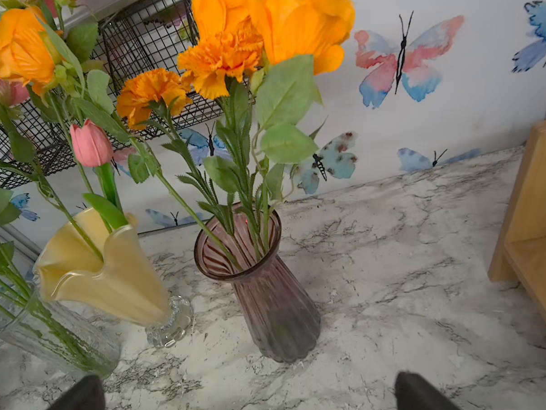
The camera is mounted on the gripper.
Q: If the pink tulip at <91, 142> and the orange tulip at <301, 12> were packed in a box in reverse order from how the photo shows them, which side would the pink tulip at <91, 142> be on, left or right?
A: Right
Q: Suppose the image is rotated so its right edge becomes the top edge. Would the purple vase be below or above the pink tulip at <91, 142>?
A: Above
